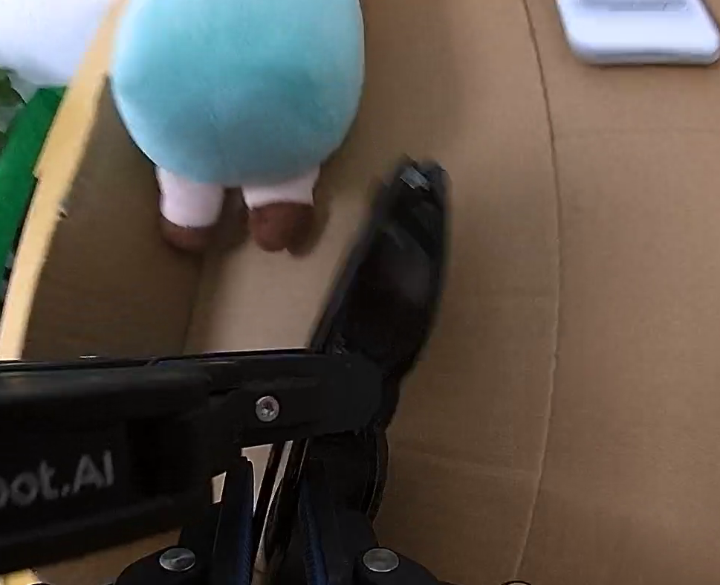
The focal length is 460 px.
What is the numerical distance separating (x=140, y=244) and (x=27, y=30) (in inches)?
31.93

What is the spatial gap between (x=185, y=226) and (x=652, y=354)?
0.589 ft

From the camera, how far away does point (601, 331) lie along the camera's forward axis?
118mm

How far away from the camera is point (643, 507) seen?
96mm

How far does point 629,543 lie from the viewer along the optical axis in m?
0.094

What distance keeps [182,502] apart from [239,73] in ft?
0.398

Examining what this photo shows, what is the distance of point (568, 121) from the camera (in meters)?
0.138

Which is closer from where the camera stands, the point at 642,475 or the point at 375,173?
the point at 642,475

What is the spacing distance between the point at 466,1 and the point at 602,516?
200mm

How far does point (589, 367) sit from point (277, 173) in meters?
0.120

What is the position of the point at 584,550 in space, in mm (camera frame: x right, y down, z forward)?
(66, 66, 100)

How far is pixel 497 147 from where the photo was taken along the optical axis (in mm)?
150

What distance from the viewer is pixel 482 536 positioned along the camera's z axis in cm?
11.7

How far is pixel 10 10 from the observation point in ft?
1.737

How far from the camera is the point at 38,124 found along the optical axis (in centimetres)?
76.3

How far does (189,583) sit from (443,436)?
0.089m

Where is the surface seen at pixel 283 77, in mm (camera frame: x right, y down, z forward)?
(-21, -68, 131)

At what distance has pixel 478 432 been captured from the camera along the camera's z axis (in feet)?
0.422

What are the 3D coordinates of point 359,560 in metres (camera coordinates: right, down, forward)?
(0.002, 0.049, 0.075)

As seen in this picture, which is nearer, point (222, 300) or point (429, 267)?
point (429, 267)

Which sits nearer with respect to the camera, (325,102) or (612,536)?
(612,536)
